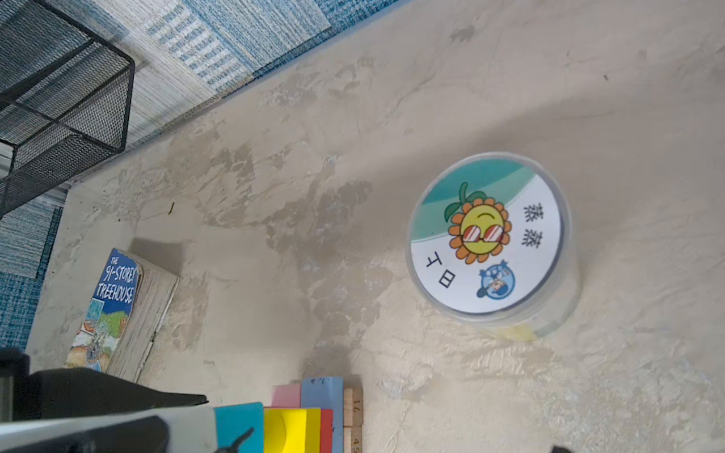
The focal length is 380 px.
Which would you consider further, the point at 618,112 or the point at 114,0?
the point at 114,0

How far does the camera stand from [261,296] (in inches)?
15.03

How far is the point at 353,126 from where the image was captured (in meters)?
0.39

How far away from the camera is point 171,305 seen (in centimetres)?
45.6

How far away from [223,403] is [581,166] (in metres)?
0.36

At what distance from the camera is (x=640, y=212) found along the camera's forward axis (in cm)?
22.5

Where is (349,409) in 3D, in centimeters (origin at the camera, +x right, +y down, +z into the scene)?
(-0.9, 12.6, 27.4)

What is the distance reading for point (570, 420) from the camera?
0.21 meters

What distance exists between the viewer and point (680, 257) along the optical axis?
0.21 m

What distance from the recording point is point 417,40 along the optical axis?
378 mm

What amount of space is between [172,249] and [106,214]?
0.691 feet

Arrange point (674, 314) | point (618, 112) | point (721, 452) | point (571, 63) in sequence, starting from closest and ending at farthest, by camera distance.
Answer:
point (721, 452) < point (674, 314) < point (618, 112) < point (571, 63)

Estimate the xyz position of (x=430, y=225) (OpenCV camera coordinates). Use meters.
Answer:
(0.037, 0.000, 0.203)

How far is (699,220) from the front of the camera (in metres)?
0.21

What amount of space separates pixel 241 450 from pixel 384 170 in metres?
0.23

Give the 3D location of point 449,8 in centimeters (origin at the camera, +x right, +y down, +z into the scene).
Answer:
(8.3, -19.0, 36.9)

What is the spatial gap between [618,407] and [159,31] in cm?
57.9

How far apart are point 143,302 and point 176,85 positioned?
0.29m

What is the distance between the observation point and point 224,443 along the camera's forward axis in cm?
20.4

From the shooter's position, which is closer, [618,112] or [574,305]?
[574,305]

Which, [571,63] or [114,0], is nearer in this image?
[571,63]

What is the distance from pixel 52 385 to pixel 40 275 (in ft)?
2.44

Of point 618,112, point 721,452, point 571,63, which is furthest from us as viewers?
point 571,63
